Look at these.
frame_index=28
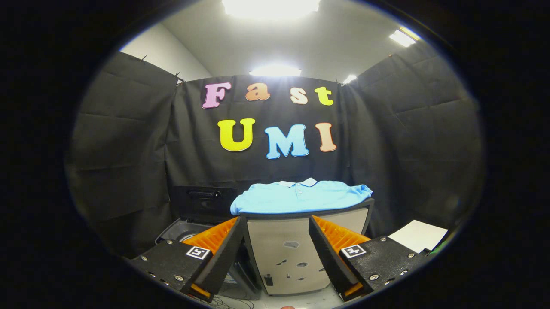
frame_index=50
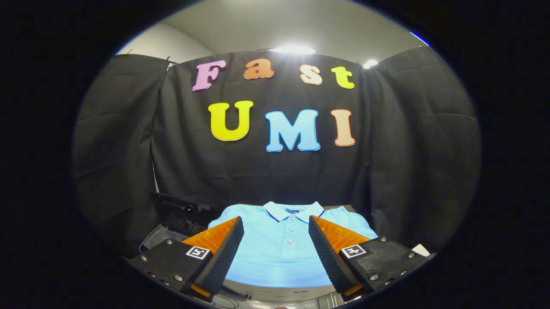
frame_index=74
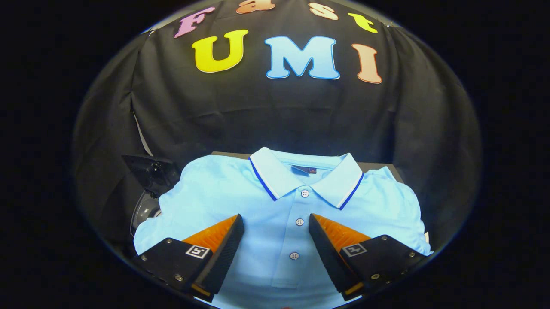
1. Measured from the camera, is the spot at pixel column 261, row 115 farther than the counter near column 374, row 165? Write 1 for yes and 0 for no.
1
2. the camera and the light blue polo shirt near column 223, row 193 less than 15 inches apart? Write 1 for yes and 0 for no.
1
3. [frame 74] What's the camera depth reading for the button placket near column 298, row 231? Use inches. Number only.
5.0
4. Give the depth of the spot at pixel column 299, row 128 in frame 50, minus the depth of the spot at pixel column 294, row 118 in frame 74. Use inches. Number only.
7.2
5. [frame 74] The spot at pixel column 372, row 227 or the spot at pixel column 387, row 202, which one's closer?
spot at pixel column 372, row 227
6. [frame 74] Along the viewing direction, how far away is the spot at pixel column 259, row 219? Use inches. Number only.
5.5
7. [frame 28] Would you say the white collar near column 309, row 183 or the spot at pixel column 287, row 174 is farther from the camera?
spot at pixel column 287, row 174
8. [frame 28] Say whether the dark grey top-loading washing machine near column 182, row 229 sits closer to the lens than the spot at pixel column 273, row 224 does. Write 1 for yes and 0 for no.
0
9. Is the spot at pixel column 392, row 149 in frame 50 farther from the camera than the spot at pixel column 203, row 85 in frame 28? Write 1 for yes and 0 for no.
0
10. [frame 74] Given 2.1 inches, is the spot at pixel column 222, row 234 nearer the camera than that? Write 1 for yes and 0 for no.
0
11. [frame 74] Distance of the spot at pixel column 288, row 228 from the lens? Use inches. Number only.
5.1
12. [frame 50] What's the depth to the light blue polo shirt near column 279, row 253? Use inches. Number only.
8.4
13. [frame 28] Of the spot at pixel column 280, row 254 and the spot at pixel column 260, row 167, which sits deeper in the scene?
spot at pixel column 260, row 167
